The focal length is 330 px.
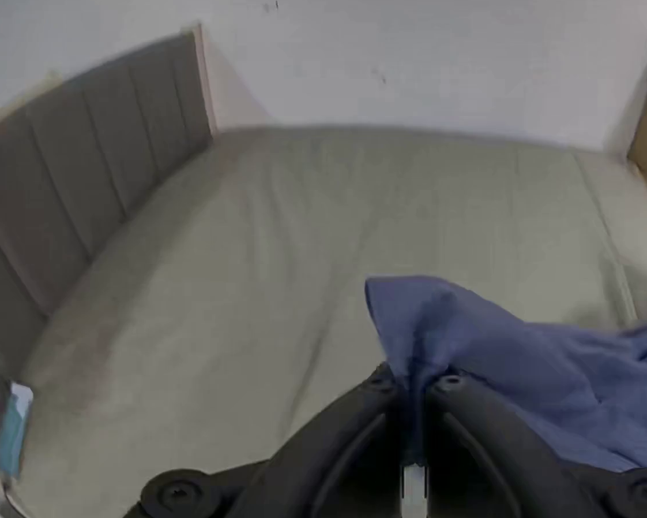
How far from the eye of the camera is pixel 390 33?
2.519 feet

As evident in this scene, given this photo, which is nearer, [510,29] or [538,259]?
[538,259]

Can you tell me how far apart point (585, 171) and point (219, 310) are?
0.975 m

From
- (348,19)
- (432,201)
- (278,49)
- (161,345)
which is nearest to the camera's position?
(161,345)

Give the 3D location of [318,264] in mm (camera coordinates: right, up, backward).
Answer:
(-9, -10, -550)

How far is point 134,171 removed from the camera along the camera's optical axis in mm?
737

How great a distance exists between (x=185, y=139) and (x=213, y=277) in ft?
1.886

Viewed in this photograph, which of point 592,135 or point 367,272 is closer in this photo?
point 367,272

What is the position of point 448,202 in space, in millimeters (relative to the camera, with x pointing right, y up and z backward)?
(257, 117, -636)

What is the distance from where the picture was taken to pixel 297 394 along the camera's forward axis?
0.392m

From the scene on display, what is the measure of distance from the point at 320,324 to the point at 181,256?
0.315 m

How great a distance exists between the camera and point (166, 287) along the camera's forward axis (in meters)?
0.551

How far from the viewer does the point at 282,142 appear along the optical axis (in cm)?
93.6

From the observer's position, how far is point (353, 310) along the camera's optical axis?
0.473 metres

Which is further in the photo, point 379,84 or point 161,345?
point 379,84

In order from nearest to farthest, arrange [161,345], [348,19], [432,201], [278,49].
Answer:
1. [161,345]
2. [432,201]
3. [348,19]
4. [278,49]

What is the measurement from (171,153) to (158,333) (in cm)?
58.0

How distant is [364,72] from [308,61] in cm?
17.7

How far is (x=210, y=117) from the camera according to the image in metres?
1.042

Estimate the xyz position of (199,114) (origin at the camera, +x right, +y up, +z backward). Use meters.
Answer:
(-0.421, 0.441, -0.958)

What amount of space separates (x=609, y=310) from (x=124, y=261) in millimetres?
899

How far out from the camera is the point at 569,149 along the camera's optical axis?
31.69 inches

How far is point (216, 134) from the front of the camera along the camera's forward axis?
105.8 cm
